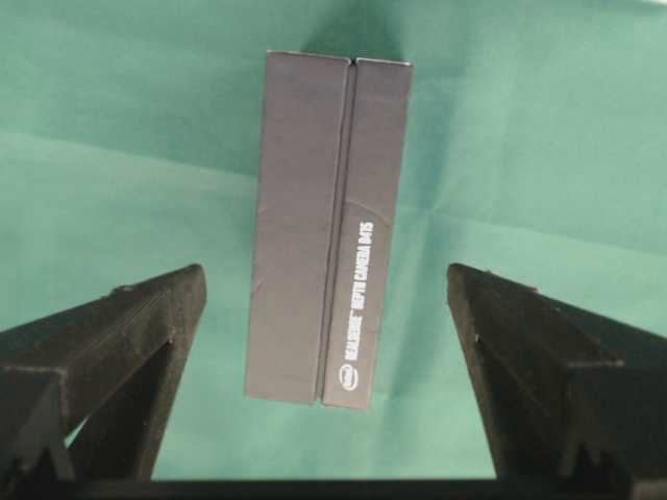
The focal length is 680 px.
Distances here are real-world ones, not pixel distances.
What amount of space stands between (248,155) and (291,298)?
10.2cm

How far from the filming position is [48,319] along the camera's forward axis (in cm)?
11.3

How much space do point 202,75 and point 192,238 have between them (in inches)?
3.30

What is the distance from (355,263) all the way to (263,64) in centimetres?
12.2

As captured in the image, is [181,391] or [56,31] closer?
[56,31]

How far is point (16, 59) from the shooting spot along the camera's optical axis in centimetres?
33.9

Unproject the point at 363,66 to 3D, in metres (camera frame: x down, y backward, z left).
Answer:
(-0.069, -0.244, -0.012)

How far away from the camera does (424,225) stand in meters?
0.346

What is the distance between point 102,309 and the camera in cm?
11.8

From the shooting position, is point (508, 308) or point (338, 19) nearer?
point (508, 308)

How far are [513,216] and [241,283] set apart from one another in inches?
5.74

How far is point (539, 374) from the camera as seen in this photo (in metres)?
0.106

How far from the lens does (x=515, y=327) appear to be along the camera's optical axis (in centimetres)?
11.4

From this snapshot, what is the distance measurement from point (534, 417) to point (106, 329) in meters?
0.075

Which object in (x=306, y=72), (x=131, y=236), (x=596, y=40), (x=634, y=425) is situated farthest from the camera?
(x=131, y=236)

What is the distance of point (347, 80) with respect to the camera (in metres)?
0.246

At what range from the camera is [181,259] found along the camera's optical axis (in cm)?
36.3

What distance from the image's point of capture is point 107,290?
371mm

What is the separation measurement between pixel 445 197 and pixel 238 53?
0.407 feet

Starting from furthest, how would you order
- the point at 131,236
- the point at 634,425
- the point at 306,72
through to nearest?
the point at 131,236 > the point at 306,72 > the point at 634,425

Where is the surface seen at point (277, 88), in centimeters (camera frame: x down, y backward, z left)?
(-6.3, -24.9, 1.9)

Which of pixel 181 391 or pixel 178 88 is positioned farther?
pixel 181 391

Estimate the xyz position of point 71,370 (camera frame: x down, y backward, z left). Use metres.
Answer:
(0.015, -0.094, 0.036)
